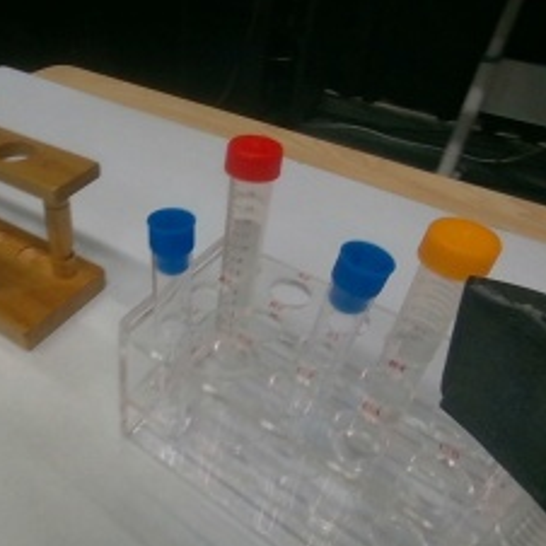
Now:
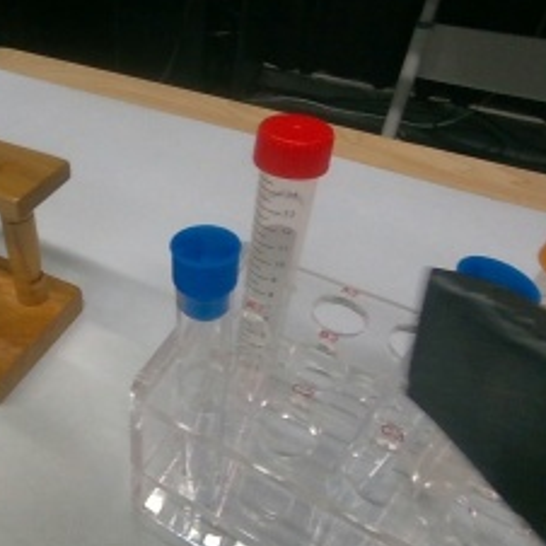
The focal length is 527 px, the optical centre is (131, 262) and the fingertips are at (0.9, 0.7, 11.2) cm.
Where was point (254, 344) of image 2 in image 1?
[224, 309]
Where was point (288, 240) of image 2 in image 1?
[250, 230]
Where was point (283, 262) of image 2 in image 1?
[247, 246]
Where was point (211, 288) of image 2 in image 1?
[175, 250]
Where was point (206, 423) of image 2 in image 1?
[173, 355]
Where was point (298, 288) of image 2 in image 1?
[263, 271]
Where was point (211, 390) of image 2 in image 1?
[179, 334]
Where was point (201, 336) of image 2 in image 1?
[173, 291]
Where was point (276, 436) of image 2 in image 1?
[221, 367]
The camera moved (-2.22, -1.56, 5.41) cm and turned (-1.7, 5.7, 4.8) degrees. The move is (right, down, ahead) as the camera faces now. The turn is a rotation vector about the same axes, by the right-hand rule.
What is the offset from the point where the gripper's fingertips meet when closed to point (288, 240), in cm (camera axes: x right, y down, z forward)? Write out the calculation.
Same point in image 1: (250, 230)
Lens distortion: small
With the camera's turn undone = (250, 230) rotated by (1.7, -5.7, -4.8) degrees = (193, 207)
Parallax in x = 193 − 288 = -95 px
Pixels from centre = 193 − 131 = 62 px
Depth = (focal length × move right − pixels from centre × move ahead) ÷ parallax = (527 × (-2.22) − 62 × 5.41) ÷ (-95) = (-1169.94 − 335.42) ÷ (-95) = -1505.36 ÷ (-95) = 15.8 cm
Right of the camera = (x − centre x) × depth ÷ focal length = (288 − 131) × 15.8 ÷ 527 = 4.7 cm
Down from the camera = (y − centre y) × depth ÷ focal length = (240 − 262) × 15.8 ÷ 527 = -0.7 cm
Offset = (right, down, depth) − fingertips = (4.7, -0.7, 15.8) − (0.9, 0.7, 11.2) = (3.8, -1.4, 4.6) cm
Between the fingers? no
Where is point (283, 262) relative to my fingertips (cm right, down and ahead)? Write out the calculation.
Same point in image 1: (247, 246)
Lens distortion: small
With the camera's turn undone = (247, 246) rotated by (1.7, -5.7, -4.8) degrees = (191, 223)
Parallax in x = 191 − 283 = -92 px
Pixels from centre = 191 − 131 = 60 px
Depth = (focal length × move right − pixels from centre × move ahead) ÷ parallax = (527 × (-2.22) − 60 × 5.41) ÷ (-92) = (-1169.94 − 324.6) ÷ (-92) = -1494.54 ÷ (-92) = 16.2 cm
Right of the camera = (x − centre x) × depth ÷ focal length = (283 − 131) × 16.2 ÷ 527 = 4.7 cm
Down from the camera = (y − centre y) × depth ÷ focal length = (262 − 262) × 16.2 ÷ 527 = 0.0 cm
Offset = (right, down, depth) − fingertips = (4.7, 0.0, 16.2) − (0.9, 0.7, 11.2) = (3.8, -0.7, 5.0) cm
Between the fingers? no
